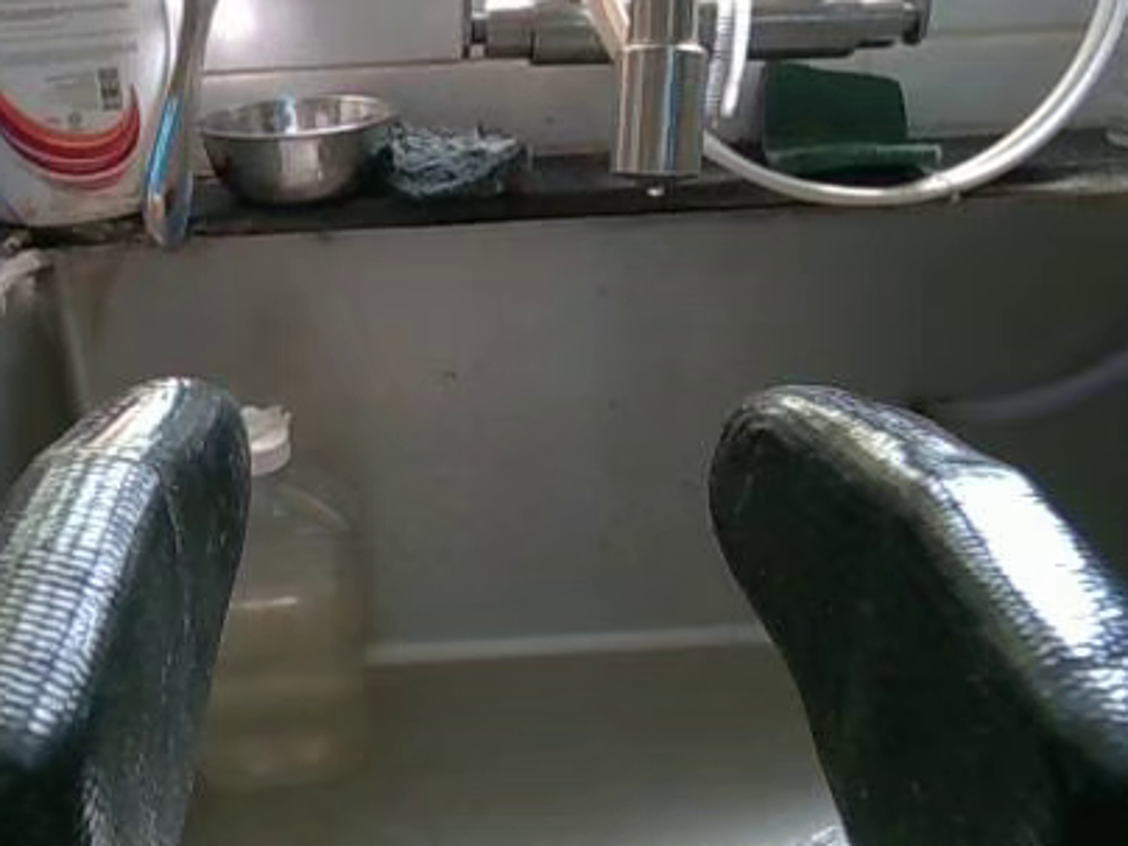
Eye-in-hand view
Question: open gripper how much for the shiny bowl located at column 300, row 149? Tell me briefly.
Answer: About 0.074 m.

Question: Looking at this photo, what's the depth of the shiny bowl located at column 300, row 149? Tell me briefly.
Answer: Looks like 0.466 m.

